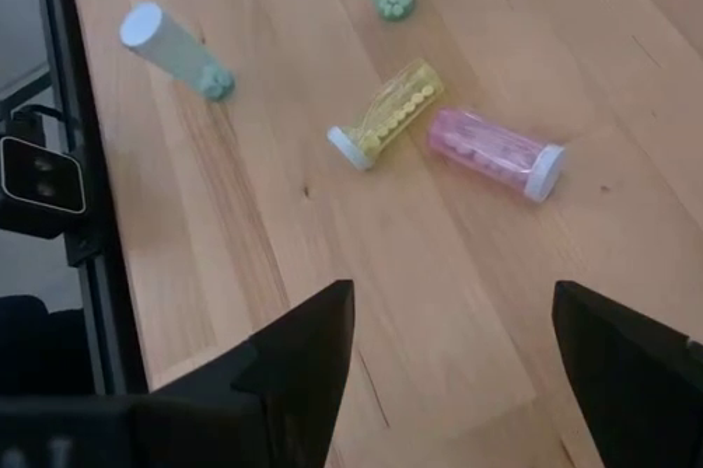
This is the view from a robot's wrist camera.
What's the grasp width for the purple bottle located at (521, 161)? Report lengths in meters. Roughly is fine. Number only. 0.02
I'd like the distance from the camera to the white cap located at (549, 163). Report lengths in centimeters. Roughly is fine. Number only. 20
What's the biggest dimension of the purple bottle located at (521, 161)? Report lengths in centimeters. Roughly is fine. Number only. 7
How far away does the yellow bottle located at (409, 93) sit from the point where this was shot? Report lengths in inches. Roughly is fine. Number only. 10
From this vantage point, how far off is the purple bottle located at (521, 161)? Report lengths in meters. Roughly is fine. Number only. 0.20
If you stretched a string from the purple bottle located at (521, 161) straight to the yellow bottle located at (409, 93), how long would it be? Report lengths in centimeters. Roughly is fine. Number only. 8
